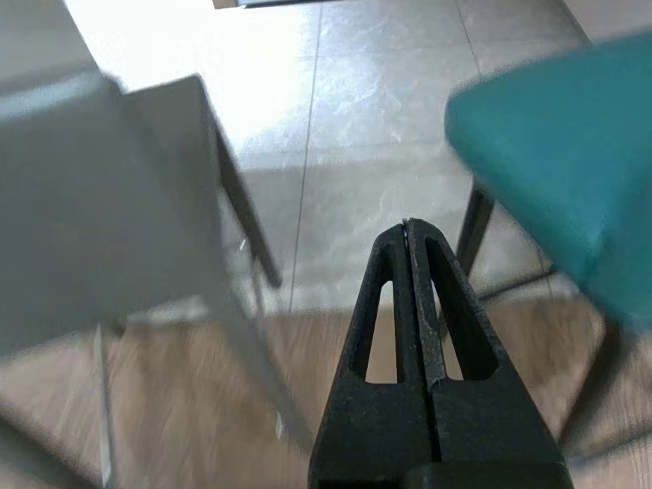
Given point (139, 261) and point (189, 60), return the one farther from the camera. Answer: point (189, 60)
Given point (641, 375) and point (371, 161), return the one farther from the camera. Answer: point (371, 161)
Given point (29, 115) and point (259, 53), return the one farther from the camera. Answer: point (259, 53)
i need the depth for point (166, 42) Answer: ~2.16 m
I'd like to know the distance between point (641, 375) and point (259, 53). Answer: ~1.75 m
